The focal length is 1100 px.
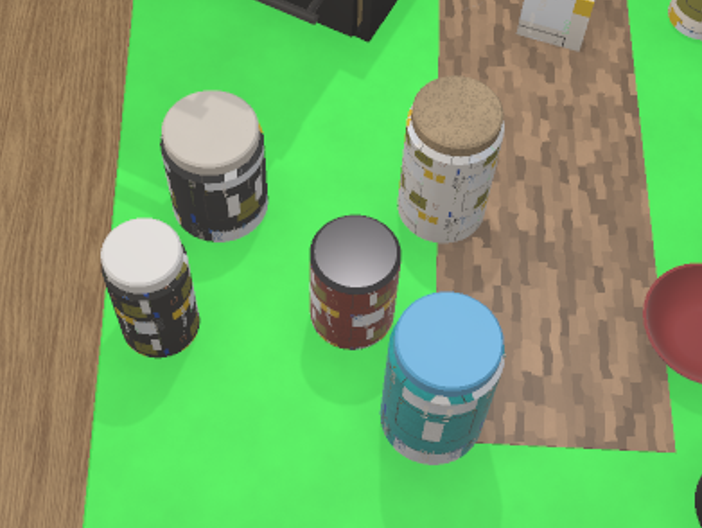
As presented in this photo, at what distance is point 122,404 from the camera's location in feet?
3.04

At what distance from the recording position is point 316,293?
896 millimetres

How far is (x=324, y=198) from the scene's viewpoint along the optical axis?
3.389 ft

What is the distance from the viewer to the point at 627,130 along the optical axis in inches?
42.57

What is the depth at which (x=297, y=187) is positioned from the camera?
103.8cm

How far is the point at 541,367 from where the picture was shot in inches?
37.42

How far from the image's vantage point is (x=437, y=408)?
2.611 ft

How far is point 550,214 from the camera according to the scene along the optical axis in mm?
1029
